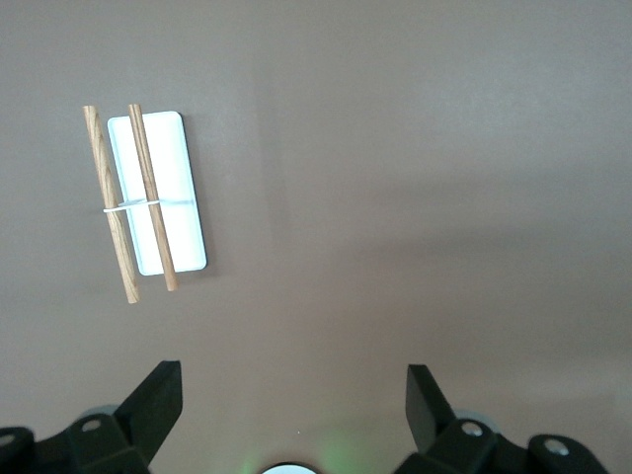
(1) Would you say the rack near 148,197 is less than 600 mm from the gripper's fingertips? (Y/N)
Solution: Y
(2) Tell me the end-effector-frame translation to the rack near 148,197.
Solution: 207 mm left / 89 mm up / 329 mm forward
